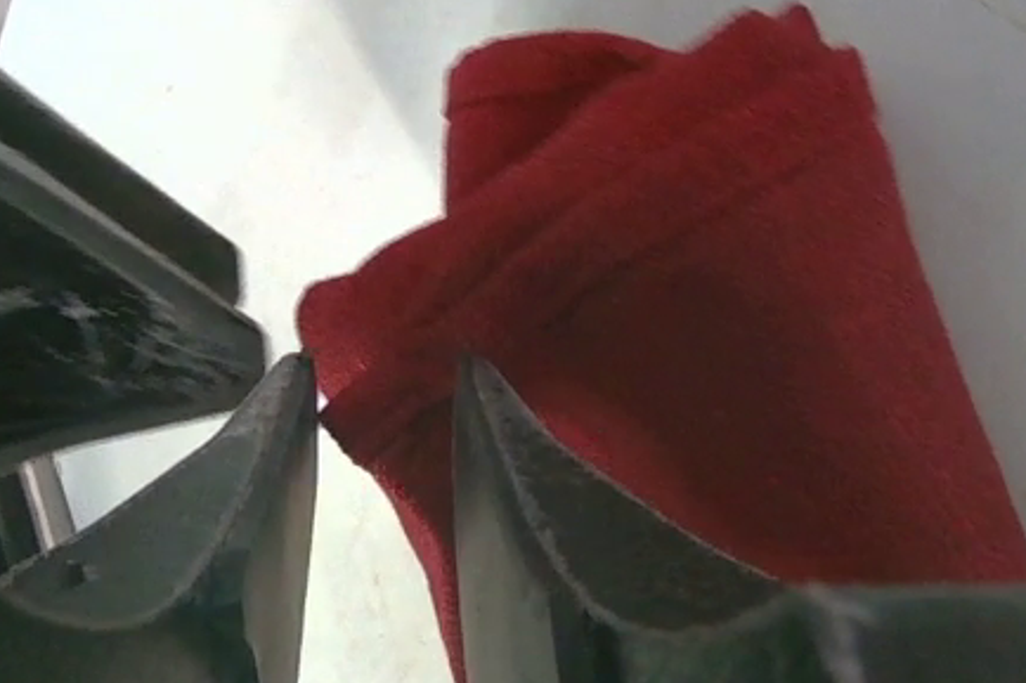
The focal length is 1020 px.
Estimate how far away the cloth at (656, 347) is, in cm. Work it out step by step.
True size ≈ 7.9 cm
Endpoints: (348, 454), (915, 258)
Size in the image = √((915 - 348)² + (454 - 258)²) = 600 px
Distance = focal length · true size / size in the image = 1020 · 7.9 / 600 = 13.4 cm
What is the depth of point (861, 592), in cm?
3.4
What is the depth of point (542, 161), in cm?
13.4
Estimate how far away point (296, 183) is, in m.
0.24
